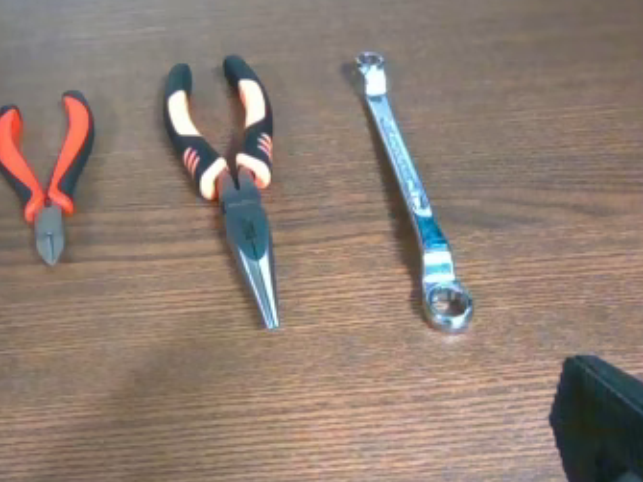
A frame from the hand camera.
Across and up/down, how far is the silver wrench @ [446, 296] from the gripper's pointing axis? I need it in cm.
Shift 7.8 cm right and 8.4 cm down.
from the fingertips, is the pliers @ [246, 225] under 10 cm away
no
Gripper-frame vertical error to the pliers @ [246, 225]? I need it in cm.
It's 6.6 cm down in the gripper's frame.
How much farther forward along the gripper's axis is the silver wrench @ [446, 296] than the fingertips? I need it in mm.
Approx. 134 mm.
